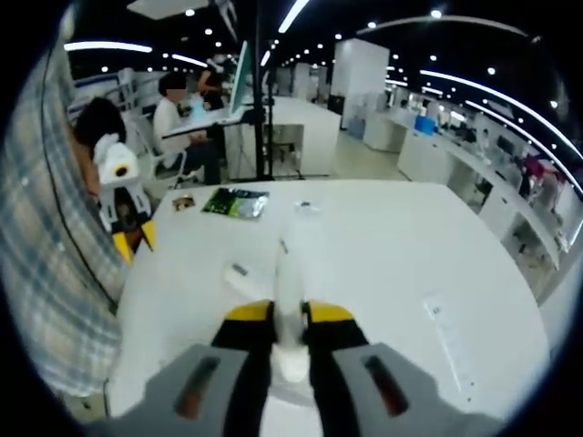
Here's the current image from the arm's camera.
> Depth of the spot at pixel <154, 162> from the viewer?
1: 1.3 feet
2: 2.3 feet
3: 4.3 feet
3
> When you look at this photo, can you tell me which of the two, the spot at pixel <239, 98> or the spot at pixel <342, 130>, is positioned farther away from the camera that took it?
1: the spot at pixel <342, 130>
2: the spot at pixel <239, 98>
1
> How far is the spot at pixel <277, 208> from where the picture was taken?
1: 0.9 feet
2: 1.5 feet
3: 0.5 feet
2
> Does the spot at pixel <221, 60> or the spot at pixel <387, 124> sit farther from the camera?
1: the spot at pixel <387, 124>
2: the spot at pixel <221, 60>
1
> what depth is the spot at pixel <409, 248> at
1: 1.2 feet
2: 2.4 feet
1
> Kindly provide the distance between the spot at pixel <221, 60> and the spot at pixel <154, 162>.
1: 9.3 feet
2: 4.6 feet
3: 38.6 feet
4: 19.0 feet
2
